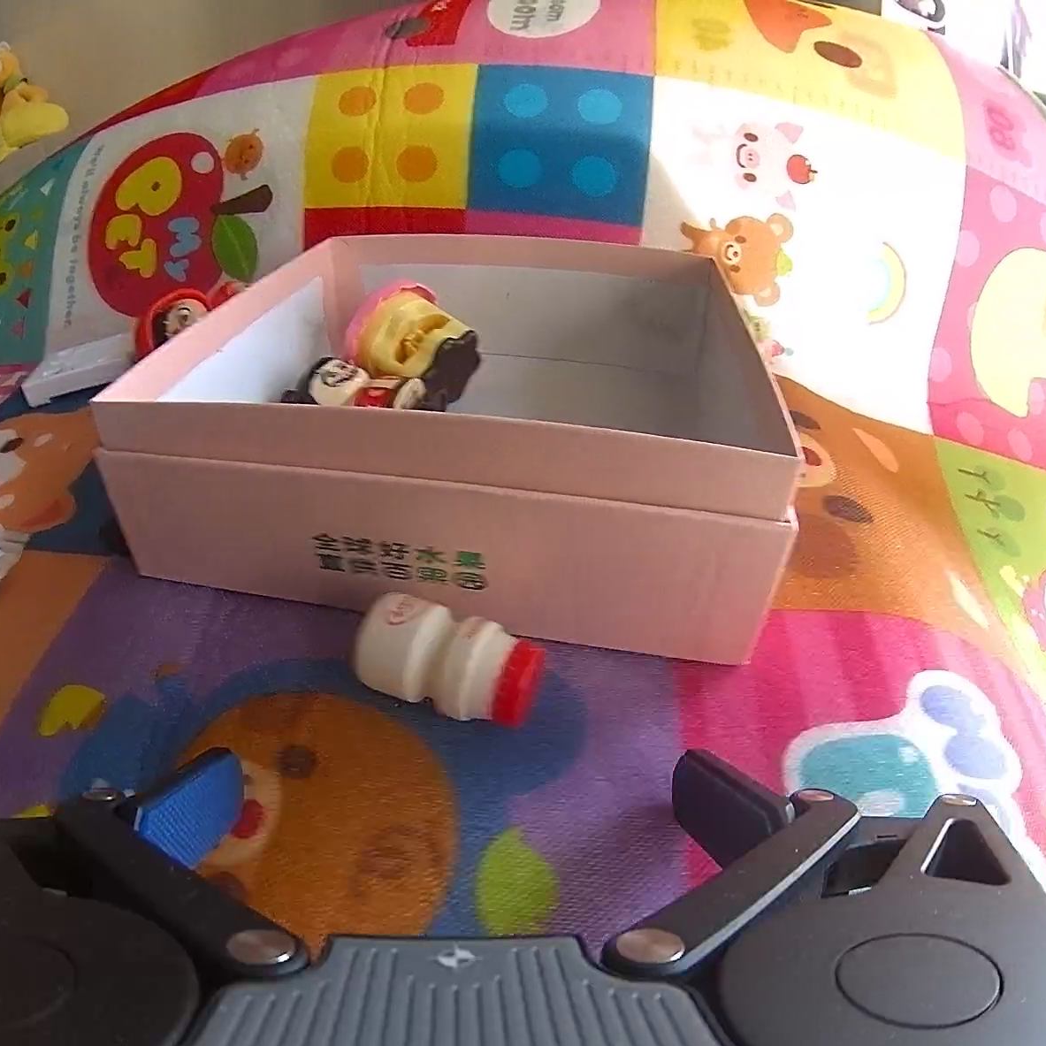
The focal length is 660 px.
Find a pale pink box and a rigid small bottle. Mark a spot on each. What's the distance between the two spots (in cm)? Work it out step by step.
Pale pink box: at (606, 488), depth ≈ 14.8 cm
Rigid small bottle: at (414, 652), depth ≈ 15.8 cm
Offset across the image ≈ 5.9 cm
Depth offset = 15.8 - 14.8 = 1.0 cm
Straight-line distance = sqrt(offset across the image^2 + depth offset^2) = sqrt(5.9^2 + 1.0^2) = 6.0 cm
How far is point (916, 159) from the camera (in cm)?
24.9
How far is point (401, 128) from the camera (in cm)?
30.7
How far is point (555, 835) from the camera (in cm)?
14.4
